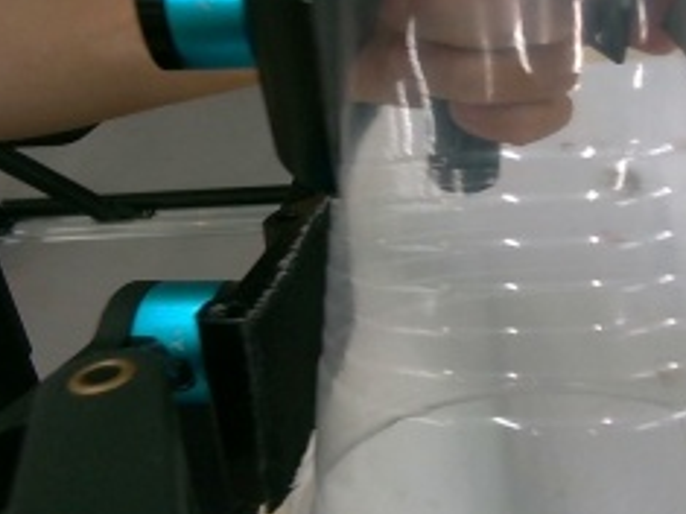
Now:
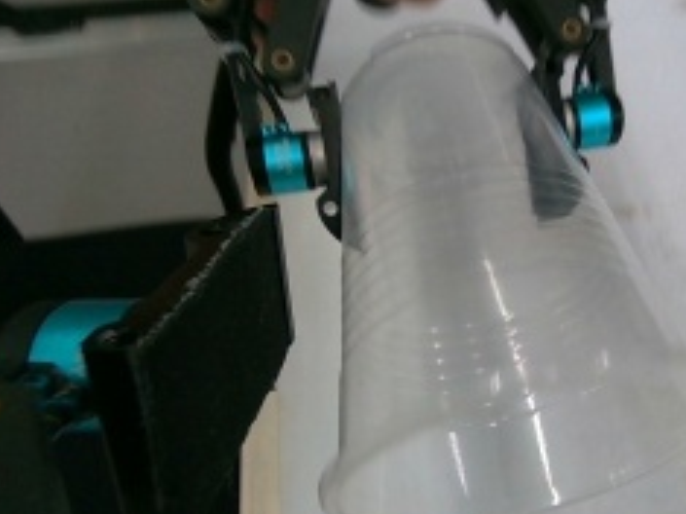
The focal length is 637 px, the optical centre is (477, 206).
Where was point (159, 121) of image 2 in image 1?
hidden
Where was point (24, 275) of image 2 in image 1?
hidden
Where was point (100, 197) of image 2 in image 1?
hidden
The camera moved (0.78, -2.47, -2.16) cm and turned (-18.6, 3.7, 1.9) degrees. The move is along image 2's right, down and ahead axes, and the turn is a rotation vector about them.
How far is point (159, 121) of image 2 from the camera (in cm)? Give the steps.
In image 1: hidden, so can't triangulate
Depth by eye ≈ 125.4 cm
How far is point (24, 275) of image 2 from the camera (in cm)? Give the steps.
In image 1: hidden, so can't triangulate
Depth by eye ≈ 50.8 cm
